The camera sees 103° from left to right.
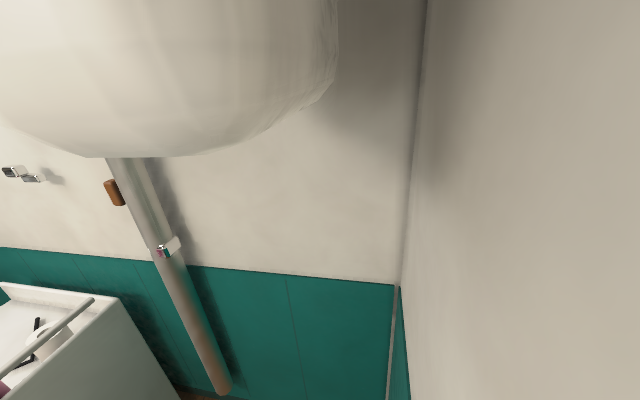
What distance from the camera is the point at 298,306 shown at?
104.0 centimetres

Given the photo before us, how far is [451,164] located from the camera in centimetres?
32.4

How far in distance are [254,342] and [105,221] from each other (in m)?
0.849

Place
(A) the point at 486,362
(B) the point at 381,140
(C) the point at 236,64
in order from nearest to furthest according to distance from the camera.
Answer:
1. (C) the point at 236,64
2. (A) the point at 486,362
3. (B) the point at 381,140

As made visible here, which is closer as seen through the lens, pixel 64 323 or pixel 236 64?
pixel 236 64

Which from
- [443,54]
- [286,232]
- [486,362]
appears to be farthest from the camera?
[286,232]

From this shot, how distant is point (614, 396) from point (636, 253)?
0.058 metres

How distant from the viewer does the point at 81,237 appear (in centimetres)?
113.8

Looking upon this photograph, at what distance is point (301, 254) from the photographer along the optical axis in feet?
3.007

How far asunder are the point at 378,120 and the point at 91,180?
106.9cm

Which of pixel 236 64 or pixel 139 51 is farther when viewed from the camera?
pixel 236 64

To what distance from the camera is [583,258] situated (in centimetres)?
11.5

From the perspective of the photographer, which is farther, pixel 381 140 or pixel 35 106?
pixel 381 140

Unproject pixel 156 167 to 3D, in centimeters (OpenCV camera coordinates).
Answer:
(-56.0, -11.1, 86.9)

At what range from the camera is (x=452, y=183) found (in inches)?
12.49

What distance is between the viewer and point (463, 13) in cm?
29.4

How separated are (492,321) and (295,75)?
26.2cm

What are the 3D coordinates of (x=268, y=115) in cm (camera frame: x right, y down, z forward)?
(-4.3, -7.0, 21.0)

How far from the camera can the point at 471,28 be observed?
267 millimetres

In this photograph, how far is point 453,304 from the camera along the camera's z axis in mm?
299

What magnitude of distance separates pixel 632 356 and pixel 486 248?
127mm

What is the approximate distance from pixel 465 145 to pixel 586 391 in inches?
8.68

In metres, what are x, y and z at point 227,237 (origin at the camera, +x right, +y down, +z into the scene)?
(-0.347, 0.141, 0.953)
